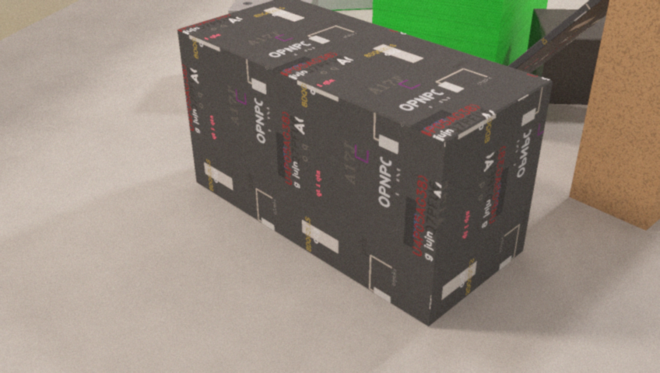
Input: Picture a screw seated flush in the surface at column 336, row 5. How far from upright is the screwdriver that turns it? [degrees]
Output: about 88 degrees
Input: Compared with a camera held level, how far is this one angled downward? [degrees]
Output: about 32 degrees
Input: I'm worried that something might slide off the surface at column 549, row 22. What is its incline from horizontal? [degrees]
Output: about 0 degrees
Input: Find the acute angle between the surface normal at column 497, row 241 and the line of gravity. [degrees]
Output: about 90 degrees
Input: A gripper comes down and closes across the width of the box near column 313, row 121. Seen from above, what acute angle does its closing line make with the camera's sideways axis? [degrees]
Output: about 45 degrees
